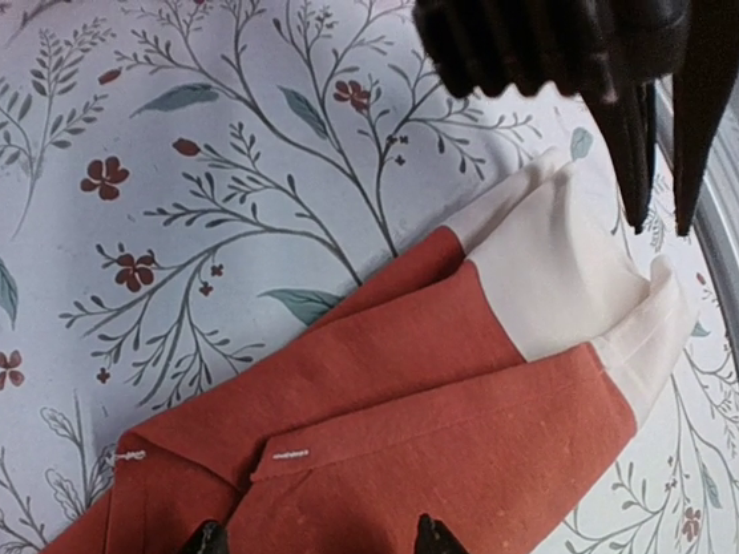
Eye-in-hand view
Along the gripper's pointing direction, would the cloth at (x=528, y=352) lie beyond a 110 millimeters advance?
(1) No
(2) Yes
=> (1)
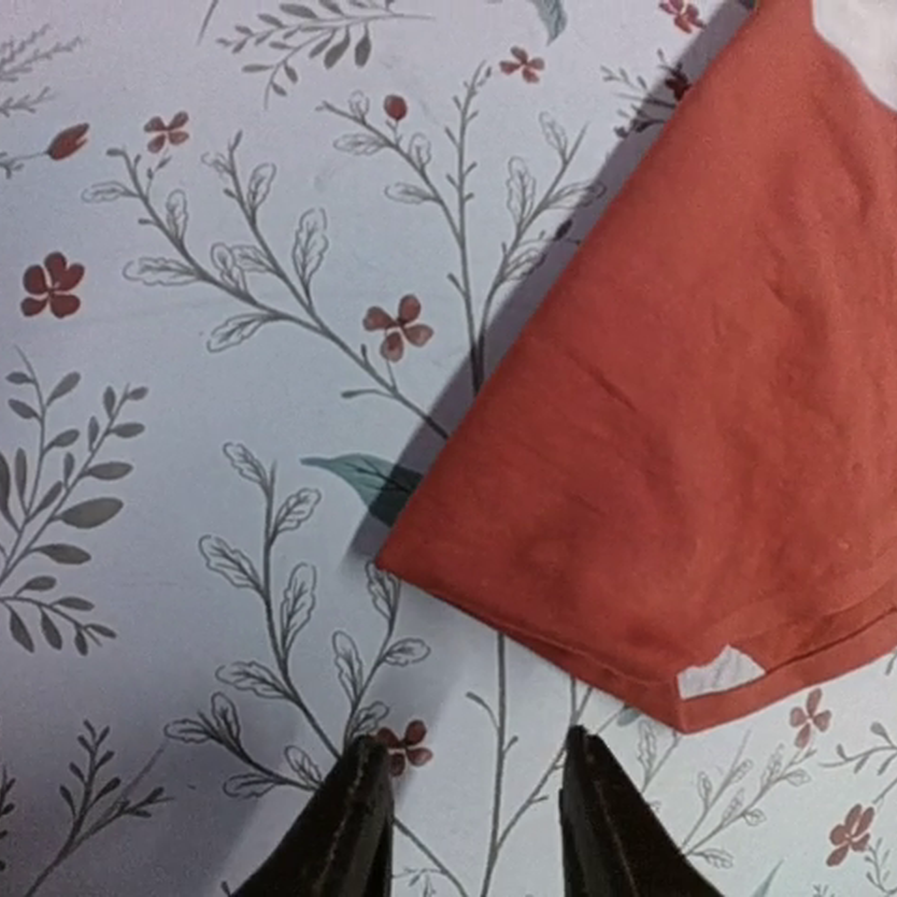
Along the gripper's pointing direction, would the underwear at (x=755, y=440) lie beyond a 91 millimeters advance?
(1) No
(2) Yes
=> (1)
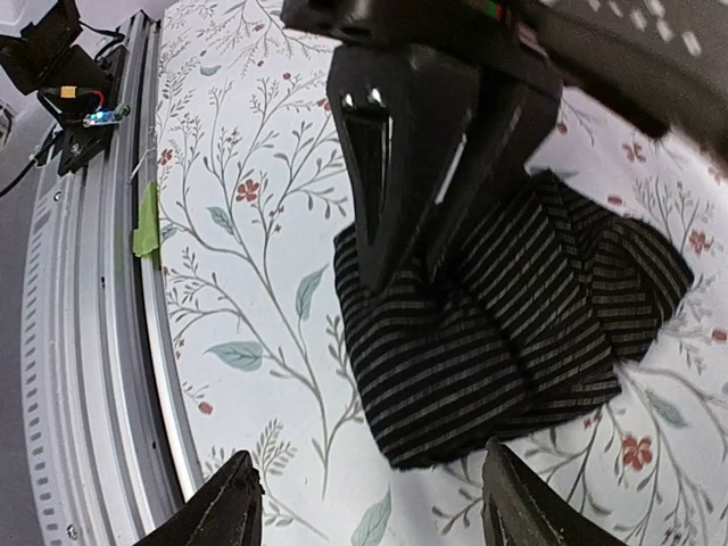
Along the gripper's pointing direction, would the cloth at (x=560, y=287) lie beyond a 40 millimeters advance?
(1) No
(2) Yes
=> (2)
